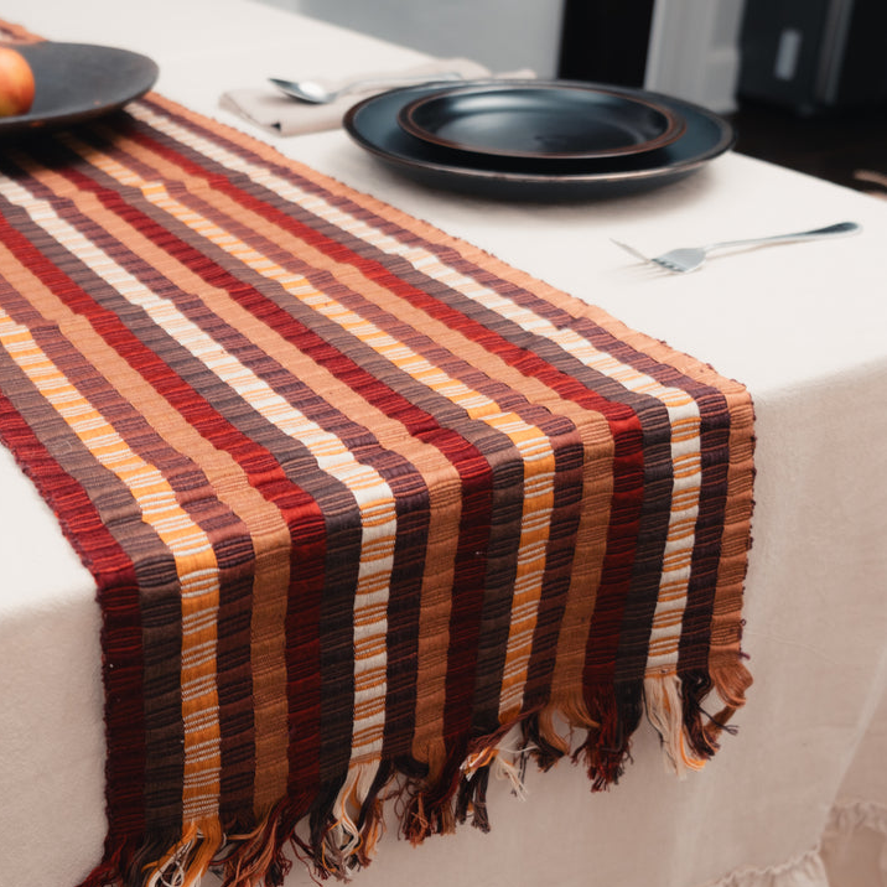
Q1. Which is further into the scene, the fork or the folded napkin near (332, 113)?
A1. The folded napkin.

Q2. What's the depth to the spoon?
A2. Around 144.2 cm.

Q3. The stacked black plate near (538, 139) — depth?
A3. Around 130.8 cm.

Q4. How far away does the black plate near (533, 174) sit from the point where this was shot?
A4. Around 120.8 cm.

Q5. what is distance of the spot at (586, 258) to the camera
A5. Around 114.3 cm.

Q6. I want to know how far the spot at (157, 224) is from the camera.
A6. Around 118.7 cm.

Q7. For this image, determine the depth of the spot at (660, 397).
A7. Around 97.8 cm.

